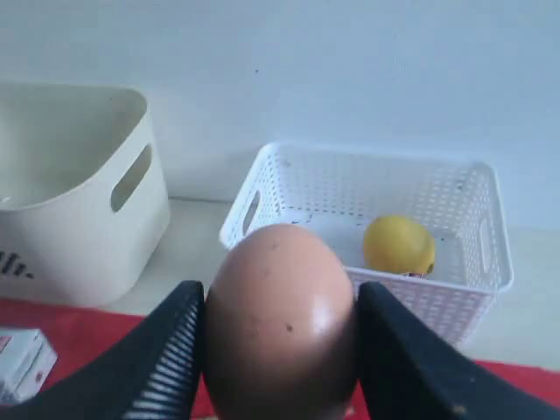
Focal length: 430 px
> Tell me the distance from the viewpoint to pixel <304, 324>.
The camera is 94 millimeters from pixel <304, 324>.
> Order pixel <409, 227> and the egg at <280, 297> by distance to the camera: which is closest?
The egg at <280, 297>, it seems.
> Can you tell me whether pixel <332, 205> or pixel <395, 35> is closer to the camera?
Pixel <395, 35> is in front.
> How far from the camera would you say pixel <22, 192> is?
It's about 504 millimeters away.
